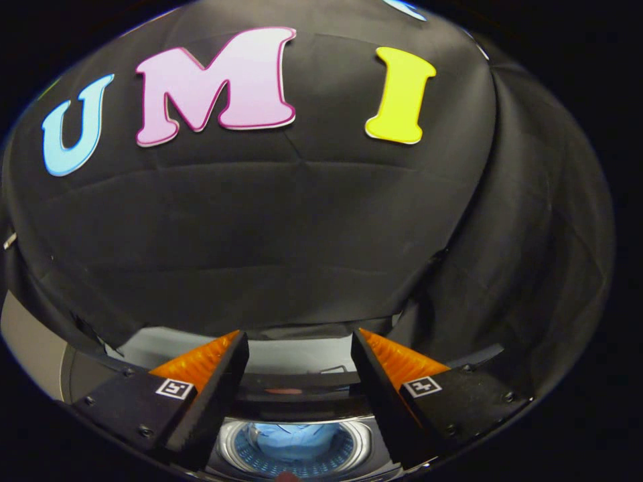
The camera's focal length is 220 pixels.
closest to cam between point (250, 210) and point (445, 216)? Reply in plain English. Weighing point (250, 210) against point (445, 216) for camera distance, the nearer is point (250, 210).
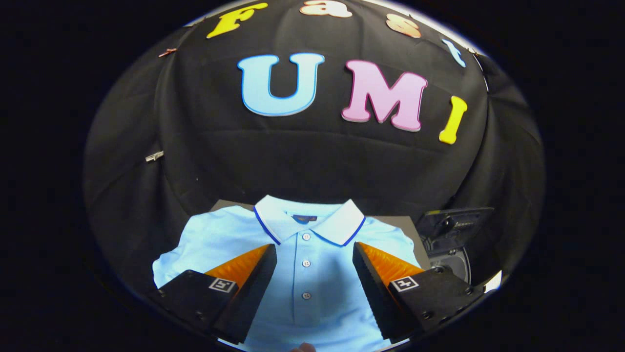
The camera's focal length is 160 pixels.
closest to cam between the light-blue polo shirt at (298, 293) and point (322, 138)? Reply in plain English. Weighing the light-blue polo shirt at (298, 293) against point (322, 138) for camera distance, the nearer is the light-blue polo shirt at (298, 293).
